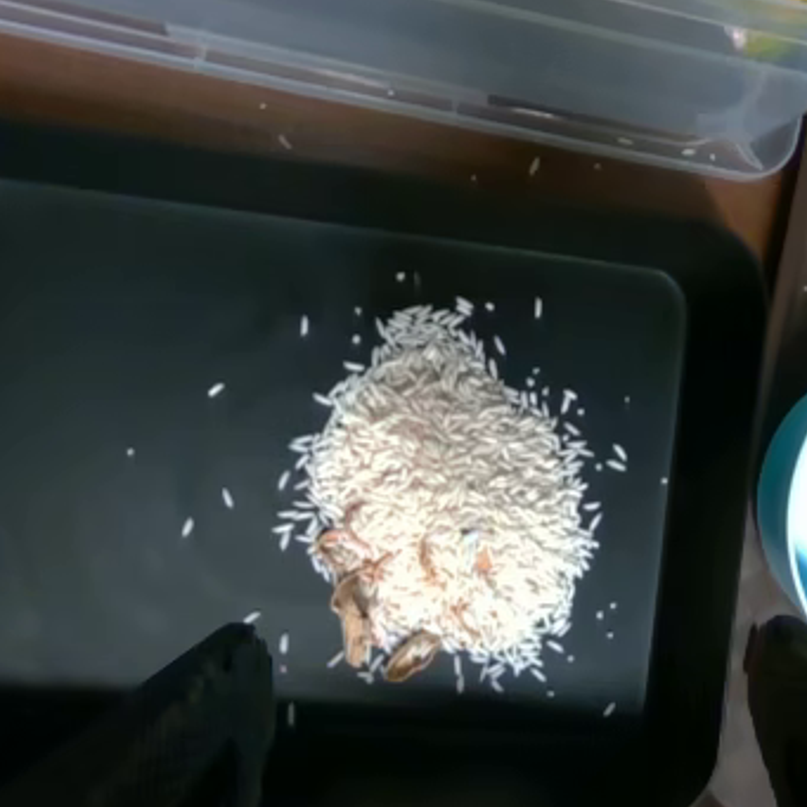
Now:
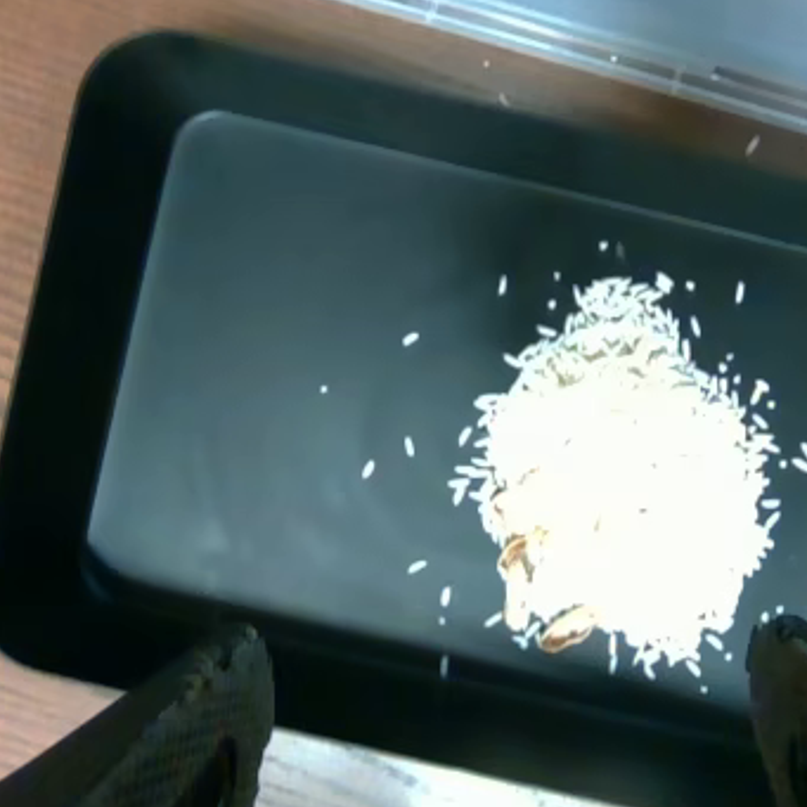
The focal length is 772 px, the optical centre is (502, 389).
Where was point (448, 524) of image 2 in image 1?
[277, 570]
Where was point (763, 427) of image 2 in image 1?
[575, 434]
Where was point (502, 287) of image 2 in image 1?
[304, 328]
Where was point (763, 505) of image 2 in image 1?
[584, 508]
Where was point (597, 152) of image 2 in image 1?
[378, 188]
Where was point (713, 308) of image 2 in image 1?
[514, 326]
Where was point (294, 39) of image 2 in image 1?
[56, 94]
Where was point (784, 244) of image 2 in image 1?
[574, 258]
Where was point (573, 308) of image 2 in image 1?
[378, 341]
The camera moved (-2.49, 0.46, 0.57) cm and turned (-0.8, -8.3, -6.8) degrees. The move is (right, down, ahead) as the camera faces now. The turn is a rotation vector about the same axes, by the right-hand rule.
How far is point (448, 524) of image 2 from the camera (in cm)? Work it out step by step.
In image 1: (277, 570)
Lens distortion: small
With the camera's turn undone = (277, 570) rotated by (0.8, 8.3, 6.8) degrees = (376, 533)
Shift in x = 376 - 448 = -72 px
Pixels from centre = 376 - 502 = -126 px
Depth = (focal length · move right - pixels from centre · move ahead) / shift = (772 · (-2.49) - (-126) · 0.57) / (-72) = (-1922.28 - (-71.82)) / (-72) = -1850.46 / (-72) = 25.7 cm
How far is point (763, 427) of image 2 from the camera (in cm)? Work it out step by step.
In image 1: (575, 434)
Lens distortion: small
With the camera's turn undone = (575, 434) rotated by (0.8, 8.3, 6.8) degrees = (684, 439)
Shift in x = 684 - 763 = -79 px
Pixels from centre = 684 - 502 = 182 px
Depth = (focal length · move right - pixels from centre · move ahead) / shift = (772 · (-2.49) - 182 · 0.57) / (-79) = (-1922.28 - 103.74) / (-79) = -2026.02 / (-79) = 25.6 cm
